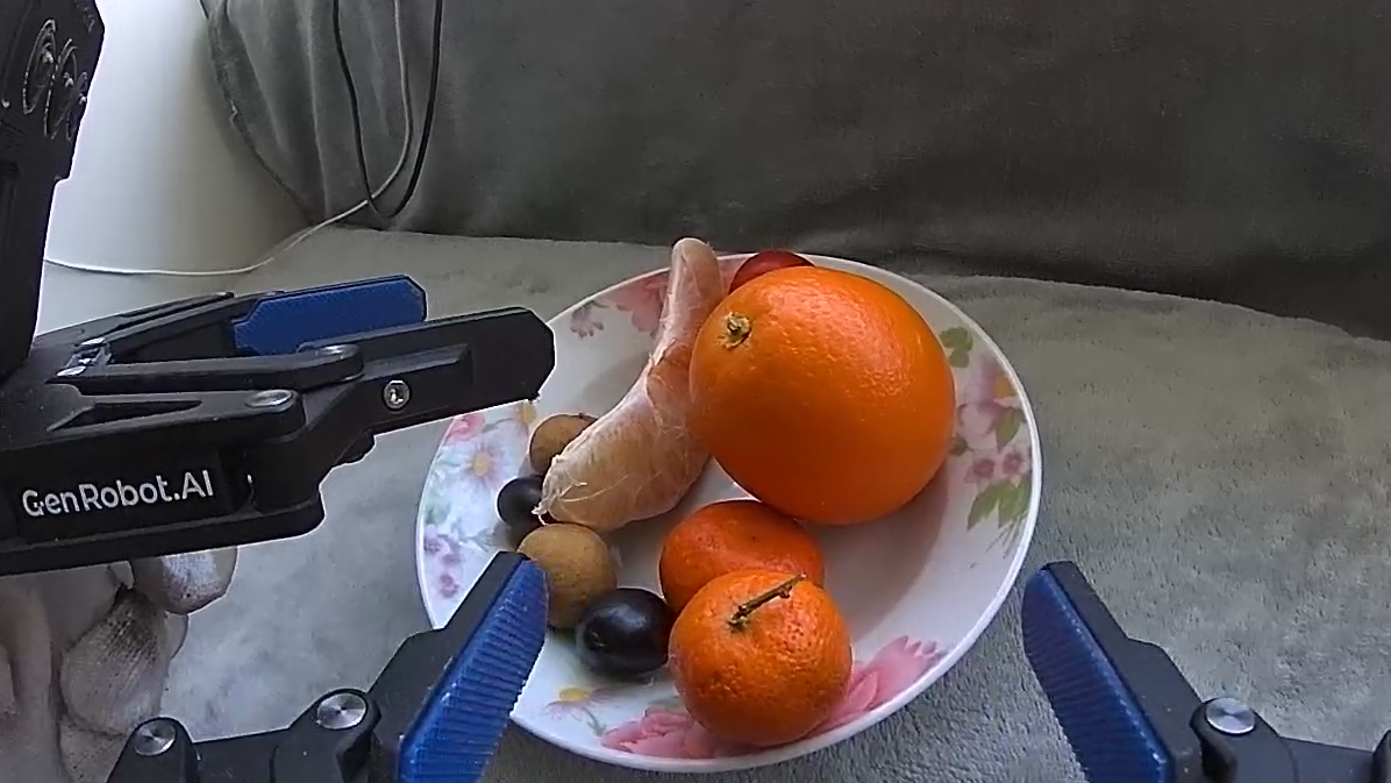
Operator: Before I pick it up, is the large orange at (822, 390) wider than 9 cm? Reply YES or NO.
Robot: NO
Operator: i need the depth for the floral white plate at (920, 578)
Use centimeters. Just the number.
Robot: 17.1
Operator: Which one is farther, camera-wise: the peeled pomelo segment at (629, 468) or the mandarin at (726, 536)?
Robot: peeled pomelo segment
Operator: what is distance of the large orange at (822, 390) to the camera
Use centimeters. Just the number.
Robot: 15.6
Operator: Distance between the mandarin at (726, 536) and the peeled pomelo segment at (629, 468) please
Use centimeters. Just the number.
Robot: 4.1
